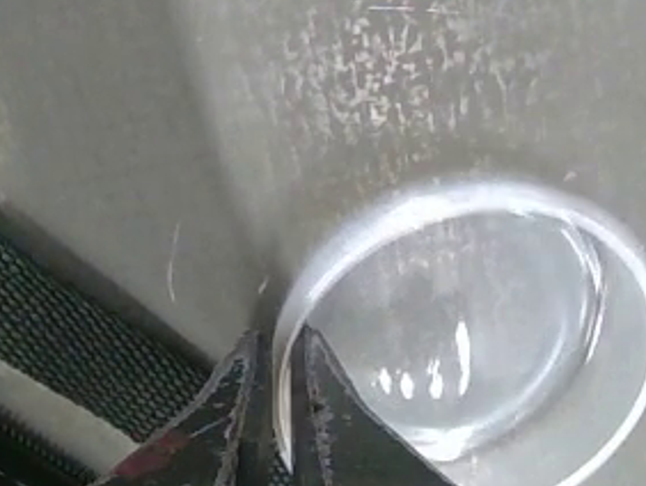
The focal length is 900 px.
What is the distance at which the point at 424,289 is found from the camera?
149 millimetres

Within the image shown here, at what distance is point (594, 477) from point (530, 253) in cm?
5.9

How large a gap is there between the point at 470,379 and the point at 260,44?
69 mm

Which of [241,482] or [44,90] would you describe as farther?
[44,90]

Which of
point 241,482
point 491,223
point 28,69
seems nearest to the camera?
point 241,482

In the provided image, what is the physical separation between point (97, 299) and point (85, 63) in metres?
0.04

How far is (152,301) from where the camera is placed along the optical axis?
14.3 cm

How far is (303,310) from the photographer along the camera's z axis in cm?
14.8

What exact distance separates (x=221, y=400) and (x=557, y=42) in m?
0.07

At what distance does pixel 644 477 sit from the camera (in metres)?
0.18

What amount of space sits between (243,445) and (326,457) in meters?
0.01

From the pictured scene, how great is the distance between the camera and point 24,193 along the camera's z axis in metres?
0.13

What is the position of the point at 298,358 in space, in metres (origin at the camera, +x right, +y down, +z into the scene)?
(-0.004, 0.017, 0.130)

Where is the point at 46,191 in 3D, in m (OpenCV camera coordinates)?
(-0.041, -0.008, 0.132)

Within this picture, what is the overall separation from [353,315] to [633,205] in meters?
0.05

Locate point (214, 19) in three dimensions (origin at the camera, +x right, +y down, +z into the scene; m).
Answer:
(-0.015, -0.032, 0.126)

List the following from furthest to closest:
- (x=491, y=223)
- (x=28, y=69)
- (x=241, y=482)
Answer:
(x=491, y=223), (x=28, y=69), (x=241, y=482)

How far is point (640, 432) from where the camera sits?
0.18 metres

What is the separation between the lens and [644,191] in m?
0.15

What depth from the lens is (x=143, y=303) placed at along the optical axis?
0.470ft

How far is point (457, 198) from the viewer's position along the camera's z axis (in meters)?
0.14

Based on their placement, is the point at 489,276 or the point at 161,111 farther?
the point at 489,276

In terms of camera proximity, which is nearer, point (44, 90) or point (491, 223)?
point (44, 90)
